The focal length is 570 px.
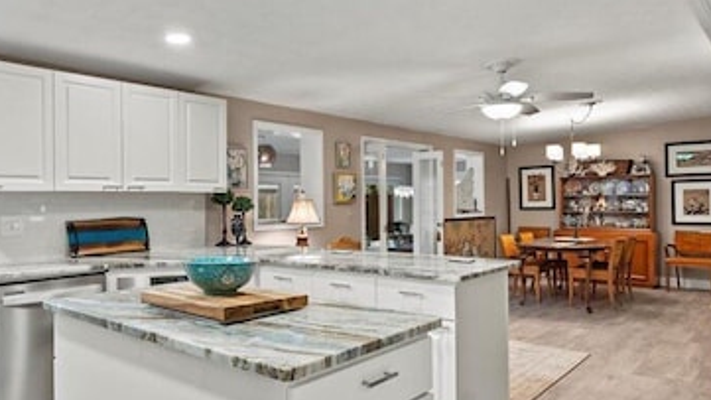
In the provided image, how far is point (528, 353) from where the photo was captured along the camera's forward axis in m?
4.72

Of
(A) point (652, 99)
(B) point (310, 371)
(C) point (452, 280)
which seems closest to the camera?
(B) point (310, 371)

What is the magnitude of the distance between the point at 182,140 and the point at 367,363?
334 centimetres

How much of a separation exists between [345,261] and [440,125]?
421cm

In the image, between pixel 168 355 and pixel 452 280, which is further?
pixel 452 280

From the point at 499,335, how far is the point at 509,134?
5.92m

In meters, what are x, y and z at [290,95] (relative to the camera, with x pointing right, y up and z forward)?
(-0.60, 0.95, 5.24)

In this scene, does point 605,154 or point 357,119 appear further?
point 605,154

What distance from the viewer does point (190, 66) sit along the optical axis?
4.09m

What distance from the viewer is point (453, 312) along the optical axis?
2781 millimetres

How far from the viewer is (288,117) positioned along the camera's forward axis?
5741mm

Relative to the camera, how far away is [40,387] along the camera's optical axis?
10.1 ft

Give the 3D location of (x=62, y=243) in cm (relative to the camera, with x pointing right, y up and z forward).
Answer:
(-208, -31, 393)

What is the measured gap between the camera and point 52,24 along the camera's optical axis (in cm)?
313

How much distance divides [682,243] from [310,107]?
5545mm

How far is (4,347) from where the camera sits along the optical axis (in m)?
2.97

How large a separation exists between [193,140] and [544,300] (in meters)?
4.79

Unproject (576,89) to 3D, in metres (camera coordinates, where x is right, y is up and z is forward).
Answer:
(2.00, 1.00, 5.39)

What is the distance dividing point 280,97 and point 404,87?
116cm

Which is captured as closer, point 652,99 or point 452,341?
point 452,341

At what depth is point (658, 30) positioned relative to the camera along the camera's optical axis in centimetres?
364

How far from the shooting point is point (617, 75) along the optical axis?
4.93 metres

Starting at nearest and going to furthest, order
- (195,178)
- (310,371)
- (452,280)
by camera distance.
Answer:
1. (310,371)
2. (452,280)
3. (195,178)
